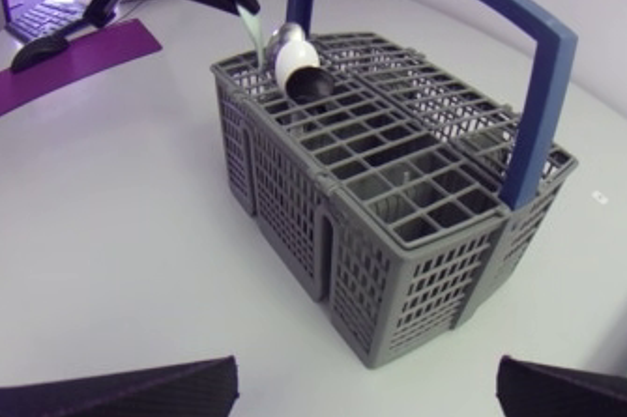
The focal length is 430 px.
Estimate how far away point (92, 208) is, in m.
0.33
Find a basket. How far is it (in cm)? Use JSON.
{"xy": [371, 169], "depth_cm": 20.3}
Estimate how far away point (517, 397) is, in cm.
8.8
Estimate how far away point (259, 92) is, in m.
0.25
